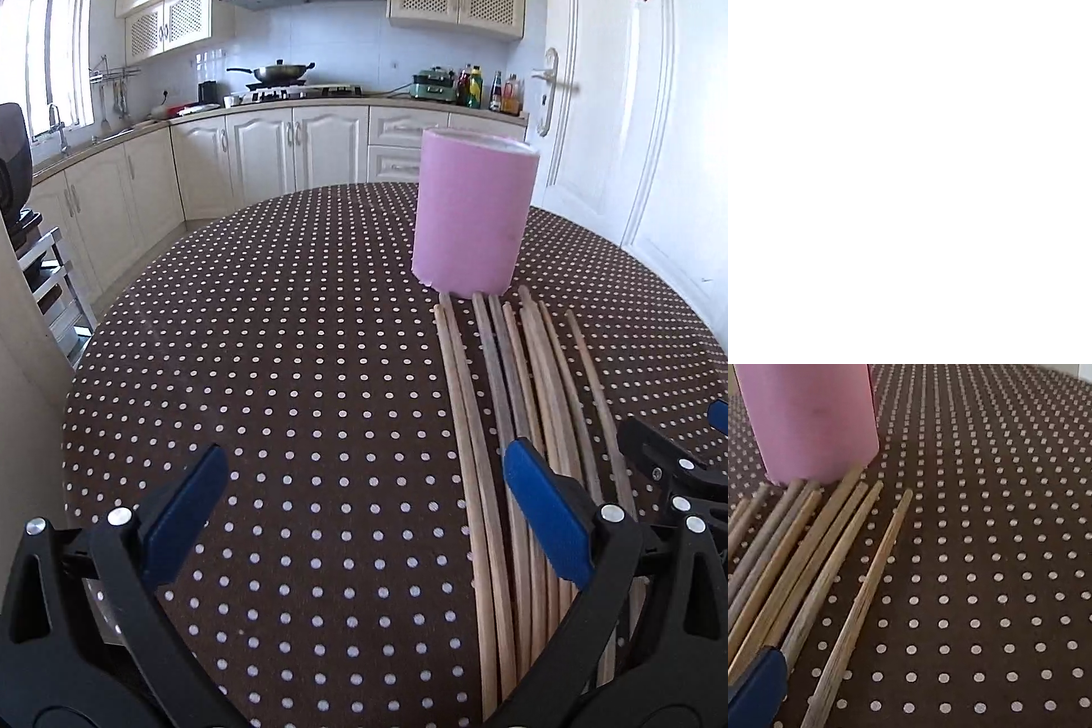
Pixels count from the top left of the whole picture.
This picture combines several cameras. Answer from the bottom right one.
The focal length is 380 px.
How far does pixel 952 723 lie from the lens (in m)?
0.115

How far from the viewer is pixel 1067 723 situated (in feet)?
0.355

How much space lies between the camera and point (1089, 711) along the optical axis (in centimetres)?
11.0

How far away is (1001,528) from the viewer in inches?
7.07

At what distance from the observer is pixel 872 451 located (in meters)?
0.227

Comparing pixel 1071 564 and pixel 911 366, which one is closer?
pixel 1071 564

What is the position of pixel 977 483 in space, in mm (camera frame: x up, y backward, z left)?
(34, -209, -37)

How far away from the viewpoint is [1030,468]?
21.4 cm

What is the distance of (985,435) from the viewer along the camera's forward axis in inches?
9.72

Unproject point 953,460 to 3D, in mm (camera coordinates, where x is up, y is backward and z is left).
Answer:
(52, -228, -26)

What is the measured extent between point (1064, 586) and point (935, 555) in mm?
58

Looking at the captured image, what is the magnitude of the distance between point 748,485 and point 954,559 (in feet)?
0.496

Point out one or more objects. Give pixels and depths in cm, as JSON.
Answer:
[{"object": "brown polka-dot table", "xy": [1035, 542], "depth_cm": 17.1}, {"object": "pink cylindrical holder", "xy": [806, 386], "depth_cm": 17.5}]

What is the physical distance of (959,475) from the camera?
21.6cm

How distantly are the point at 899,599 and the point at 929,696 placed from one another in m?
0.045

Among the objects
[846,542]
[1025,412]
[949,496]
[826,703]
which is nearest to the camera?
[826,703]

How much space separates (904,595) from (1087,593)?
0.249 ft

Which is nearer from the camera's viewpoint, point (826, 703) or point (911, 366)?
point (826, 703)
